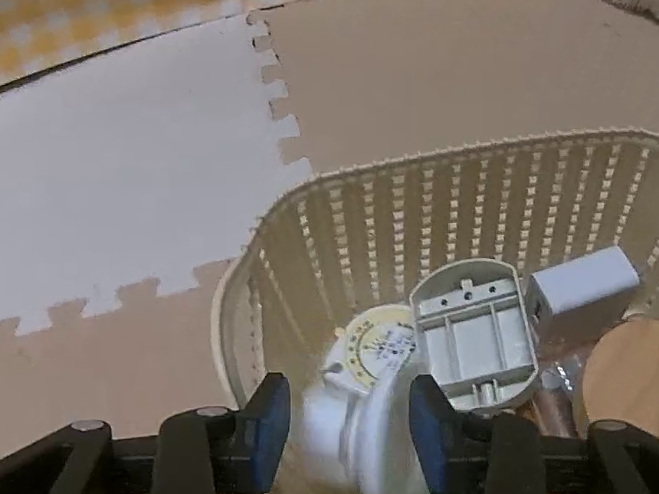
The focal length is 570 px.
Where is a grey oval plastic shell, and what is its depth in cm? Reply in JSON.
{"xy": [477, 340], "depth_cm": 23.5}
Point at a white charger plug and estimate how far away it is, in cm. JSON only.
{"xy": [581, 297], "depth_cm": 22.9}
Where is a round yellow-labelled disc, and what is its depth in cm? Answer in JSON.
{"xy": [378, 342], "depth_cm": 25.3}
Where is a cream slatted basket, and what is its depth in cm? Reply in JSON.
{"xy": [505, 186], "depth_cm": 23.4}
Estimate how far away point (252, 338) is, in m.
0.185
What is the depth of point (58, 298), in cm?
31.2
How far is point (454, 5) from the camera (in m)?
0.475
